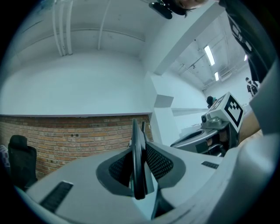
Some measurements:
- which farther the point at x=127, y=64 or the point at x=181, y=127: the point at x=181, y=127
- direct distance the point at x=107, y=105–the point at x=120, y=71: 73.8 centimeters
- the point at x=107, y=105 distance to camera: 76.3 centimeters
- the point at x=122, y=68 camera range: 112.8 centimeters
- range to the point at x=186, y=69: 213.0 centimeters
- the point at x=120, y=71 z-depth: 107.2 centimeters
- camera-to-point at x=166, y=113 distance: 106.7 centimeters
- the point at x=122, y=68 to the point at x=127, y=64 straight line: 21.1 centimeters
